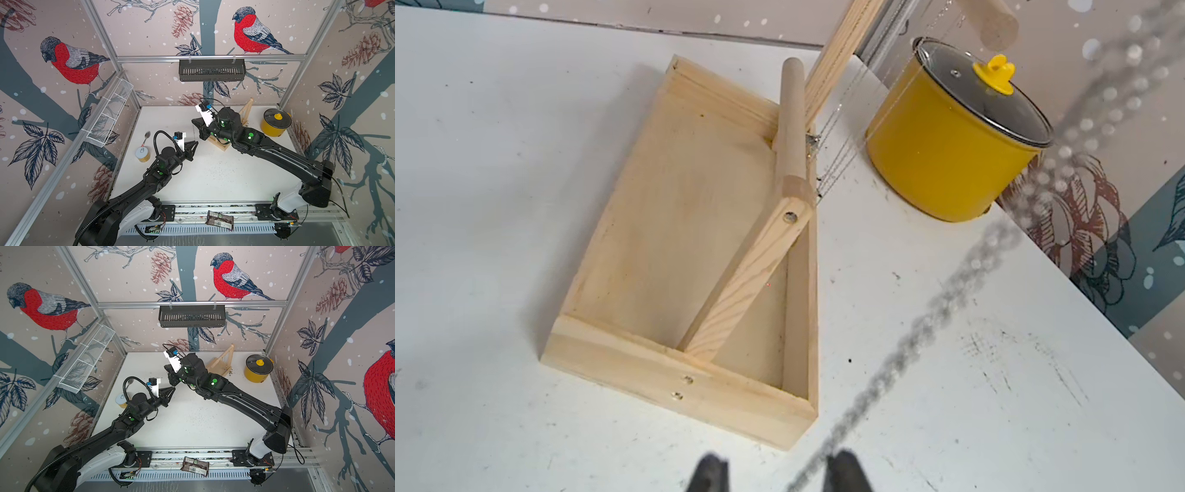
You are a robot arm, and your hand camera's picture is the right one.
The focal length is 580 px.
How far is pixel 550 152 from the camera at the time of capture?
420 mm

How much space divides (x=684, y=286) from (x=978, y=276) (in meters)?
0.32

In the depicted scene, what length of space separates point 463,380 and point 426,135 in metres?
0.17

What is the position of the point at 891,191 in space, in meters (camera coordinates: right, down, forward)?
(0.108, -0.060, 0.629)

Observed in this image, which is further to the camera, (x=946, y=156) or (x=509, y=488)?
(x=946, y=156)

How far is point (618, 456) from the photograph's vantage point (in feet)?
1.02

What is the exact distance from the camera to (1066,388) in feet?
1.79

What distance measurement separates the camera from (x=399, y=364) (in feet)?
0.94

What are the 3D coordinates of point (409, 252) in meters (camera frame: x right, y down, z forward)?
(-0.211, 0.002, 0.321)

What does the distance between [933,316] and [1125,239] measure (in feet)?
1.09

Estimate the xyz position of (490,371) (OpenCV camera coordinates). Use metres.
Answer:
(-0.153, 0.057, 0.305)

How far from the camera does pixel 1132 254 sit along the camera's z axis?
70.0 cm

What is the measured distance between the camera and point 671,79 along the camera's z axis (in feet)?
1.63

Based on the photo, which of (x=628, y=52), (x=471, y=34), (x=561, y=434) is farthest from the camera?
(x=628, y=52)

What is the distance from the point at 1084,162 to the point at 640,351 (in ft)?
2.00

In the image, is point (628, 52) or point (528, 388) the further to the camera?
point (628, 52)

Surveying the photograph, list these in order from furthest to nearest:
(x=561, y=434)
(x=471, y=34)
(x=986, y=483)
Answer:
1. (x=471, y=34)
2. (x=986, y=483)
3. (x=561, y=434)

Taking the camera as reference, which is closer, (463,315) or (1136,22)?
(463,315)

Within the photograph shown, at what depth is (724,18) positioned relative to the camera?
27.76 inches

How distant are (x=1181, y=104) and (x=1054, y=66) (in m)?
0.14

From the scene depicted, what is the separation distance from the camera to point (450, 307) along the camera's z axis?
1.032 ft

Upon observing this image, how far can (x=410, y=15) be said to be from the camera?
437mm

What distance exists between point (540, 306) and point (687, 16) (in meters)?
0.44
